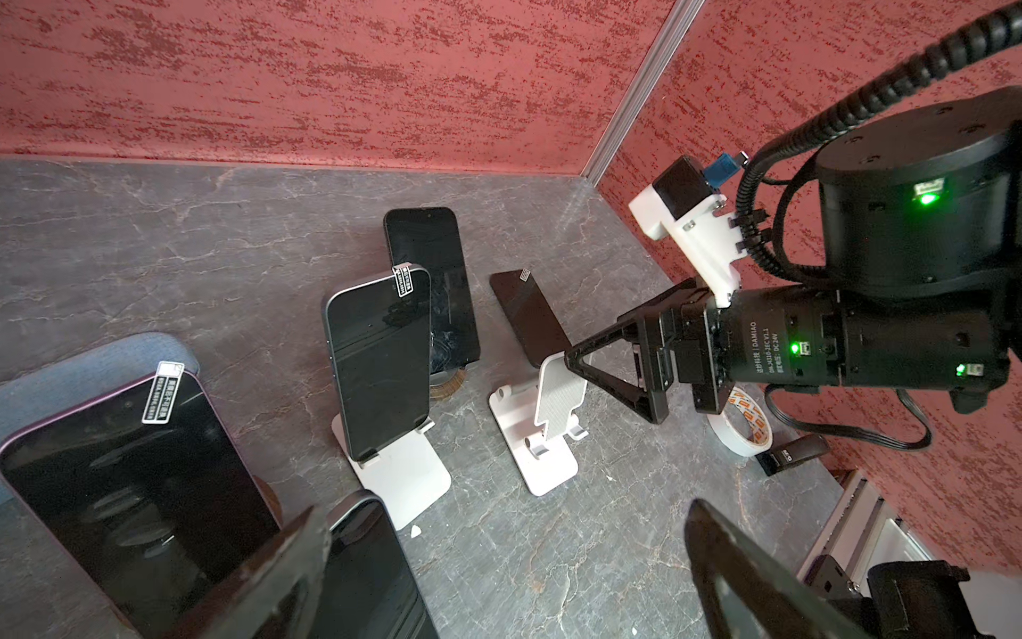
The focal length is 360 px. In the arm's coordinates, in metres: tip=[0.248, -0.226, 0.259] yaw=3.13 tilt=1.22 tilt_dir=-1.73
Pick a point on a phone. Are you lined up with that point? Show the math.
Phone: at (370, 565)
Going straight down, the gripper lands at: (411, 592)
Offset right in the picture ≈ -0.025 m
Offset up in the picture ≈ 0.006 m
Picture right, in the arm's axes = (cos(yaw), sin(yaw)) = (cos(3.13), sin(3.13)) = (-1.000, 0.012)
Picture up, in the arm's axes = (-sin(yaw), cos(yaw)) = (-0.012, -1.000)
Move = offset right × picture right + offset up × picture up = -0.025 × (-1.000, 0.012) + 0.006 × (-0.012, -1.000) = (0.025, -0.006) m
Target = tip + move = (0.248, -0.226) + (0.025, -0.006) = (0.273, -0.232) m
Distance to move = √(0.025² + (-0.006)²) = 0.026 m
Lined up (within 0.02 m)? 0.026 ≥ 0.02, so no
